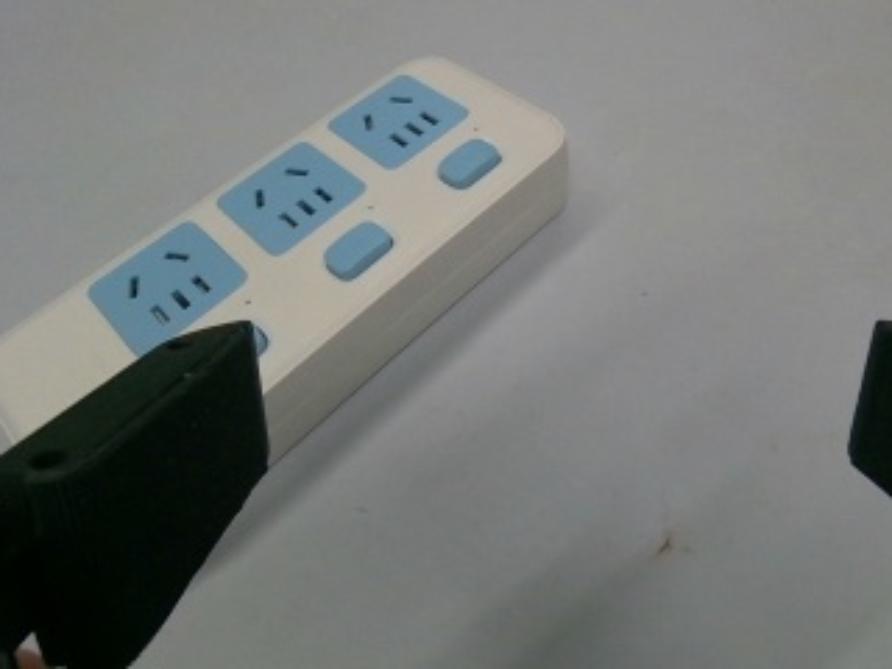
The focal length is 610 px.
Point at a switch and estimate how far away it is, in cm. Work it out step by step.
Location: (358, 252)
Opposite edges: (330, 272), (384, 228)
Apparent span = sqrt((384 - 330)^2 + (272 - 228)^2) = 70 px
Physical span: about 1.9 cm
Depth = focal length * physical span / apparent span = 610 * 1.9 / 70 = 16.6 cm
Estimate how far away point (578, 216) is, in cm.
20.1
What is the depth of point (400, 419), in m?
0.17
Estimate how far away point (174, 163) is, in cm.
23.3
